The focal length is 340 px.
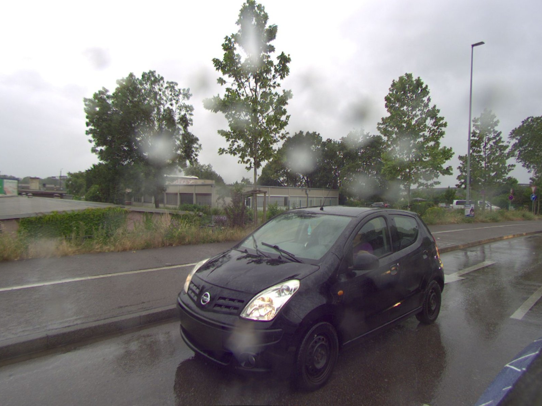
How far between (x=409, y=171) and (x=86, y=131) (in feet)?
92.9

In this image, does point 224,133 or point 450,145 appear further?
point 450,145

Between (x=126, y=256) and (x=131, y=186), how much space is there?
87.7ft

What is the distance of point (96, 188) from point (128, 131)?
93.2 ft

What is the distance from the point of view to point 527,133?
2021 inches

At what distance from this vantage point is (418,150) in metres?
19.6

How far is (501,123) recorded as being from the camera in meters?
28.2

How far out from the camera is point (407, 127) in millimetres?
20063

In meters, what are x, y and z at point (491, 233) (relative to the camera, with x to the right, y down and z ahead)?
(9.97, 1.36, 16.08)

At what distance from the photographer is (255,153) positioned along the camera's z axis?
493 inches

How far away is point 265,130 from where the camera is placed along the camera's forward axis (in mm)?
12222

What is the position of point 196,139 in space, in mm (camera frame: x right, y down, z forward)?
(-8199, -6800, 36589)

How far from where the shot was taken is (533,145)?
5286 cm

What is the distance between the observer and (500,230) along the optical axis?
1805 cm

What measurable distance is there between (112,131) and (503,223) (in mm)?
30719

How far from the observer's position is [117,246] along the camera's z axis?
793 centimetres

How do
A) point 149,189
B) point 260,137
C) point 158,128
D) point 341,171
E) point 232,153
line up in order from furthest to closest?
point 341,171
point 158,128
point 149,189
point 232,153
point 260,137

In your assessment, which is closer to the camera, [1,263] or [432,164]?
[1,263]

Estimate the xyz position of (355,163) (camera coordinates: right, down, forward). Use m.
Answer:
(15.30, -6.97, 62.57)

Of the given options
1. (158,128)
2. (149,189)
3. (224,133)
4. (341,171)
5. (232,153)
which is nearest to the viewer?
(232,153)

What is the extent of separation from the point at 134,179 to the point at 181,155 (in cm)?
901

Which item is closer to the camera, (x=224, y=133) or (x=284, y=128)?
(x=284, y=128)

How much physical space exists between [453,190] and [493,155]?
46444 mm
